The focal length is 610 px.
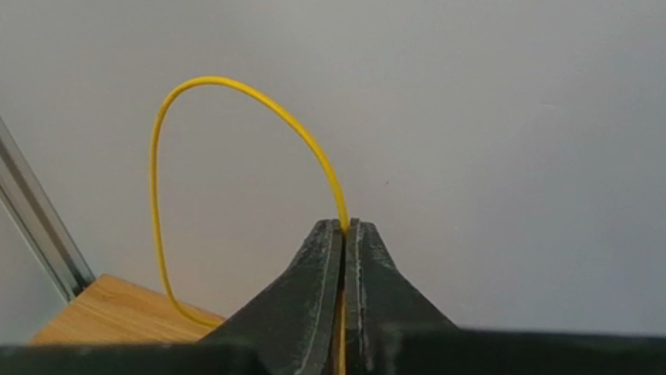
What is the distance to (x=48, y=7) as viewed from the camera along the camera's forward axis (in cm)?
43.4

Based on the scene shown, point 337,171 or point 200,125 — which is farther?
point 200,125

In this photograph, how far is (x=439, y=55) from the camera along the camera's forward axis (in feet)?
0.944

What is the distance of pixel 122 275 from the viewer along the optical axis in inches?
25.63

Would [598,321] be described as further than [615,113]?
Yes

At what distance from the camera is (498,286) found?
360mm

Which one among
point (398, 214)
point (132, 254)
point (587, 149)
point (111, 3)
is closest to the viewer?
point (587, 149)

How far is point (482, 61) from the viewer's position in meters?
0.277

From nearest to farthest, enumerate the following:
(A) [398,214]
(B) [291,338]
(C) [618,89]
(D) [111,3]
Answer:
(B) [291,338], (C) [618,89], (A) [398,214], (D) [111,3]

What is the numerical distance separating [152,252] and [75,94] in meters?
0.171

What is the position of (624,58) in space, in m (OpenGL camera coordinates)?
(0.118, 0.052, -0.242)

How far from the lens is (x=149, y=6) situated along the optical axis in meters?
0.376

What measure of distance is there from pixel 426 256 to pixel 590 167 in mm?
127

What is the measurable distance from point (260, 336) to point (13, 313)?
67.1cm

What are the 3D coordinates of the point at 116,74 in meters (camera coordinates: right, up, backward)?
(-0.156, 0.082, -0.439)

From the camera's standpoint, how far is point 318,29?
316 mm

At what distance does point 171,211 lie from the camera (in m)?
0.513

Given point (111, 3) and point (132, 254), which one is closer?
point (111, 3)

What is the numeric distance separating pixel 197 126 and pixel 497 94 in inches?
8.73

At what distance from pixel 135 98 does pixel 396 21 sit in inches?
9.20

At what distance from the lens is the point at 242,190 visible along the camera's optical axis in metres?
0.440

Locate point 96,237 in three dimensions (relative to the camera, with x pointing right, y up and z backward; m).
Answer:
(-0.243, -0.050, -0.631)

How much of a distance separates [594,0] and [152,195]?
0.357 m
